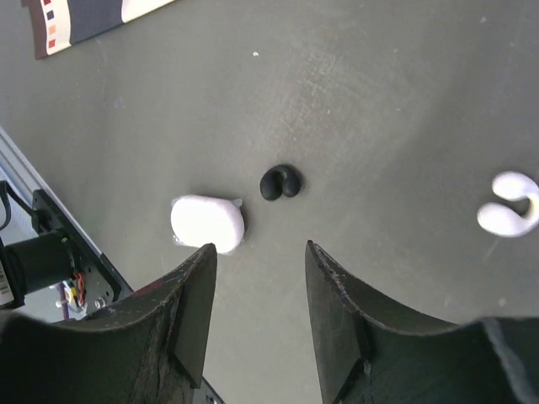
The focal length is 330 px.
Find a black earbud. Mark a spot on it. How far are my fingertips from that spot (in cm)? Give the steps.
Where the fingertips would meet: pixel (261, 249), depth ≈ 14.9 cm
Black earbud: pixel (281, 180), depth ≈ 21.5 cm
Forward = object depth - fingertip depth = 21.5 - 14.9 = 6.6 cm
Right of the fingertips ≈ 1.2 cm
Down from the fingertips ≈ -3.6 cm
Straight-line distance = sqrt(forward^2 + right^2 + down^2) = sqrt(6.6^2 + 1.2^2 + (-3.6)^2) = 7.6 cm
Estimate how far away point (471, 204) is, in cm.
15.9
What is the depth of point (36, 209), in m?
0.451
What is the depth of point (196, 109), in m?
0.250
